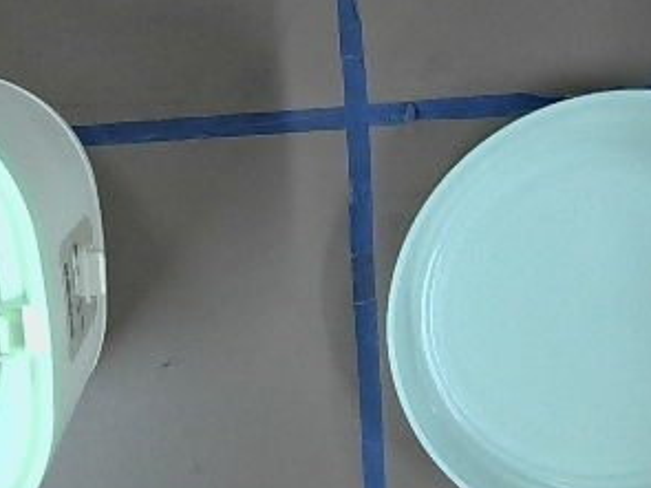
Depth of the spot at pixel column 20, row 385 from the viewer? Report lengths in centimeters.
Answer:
approximately 29.7 centimetres
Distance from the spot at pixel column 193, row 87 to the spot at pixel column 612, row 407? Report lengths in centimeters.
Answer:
approximately 23.5 centimetres
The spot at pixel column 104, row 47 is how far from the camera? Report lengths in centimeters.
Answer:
approximately 44.6 centimetres
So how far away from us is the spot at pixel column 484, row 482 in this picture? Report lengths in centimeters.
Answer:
approximately 47.5 centimetres
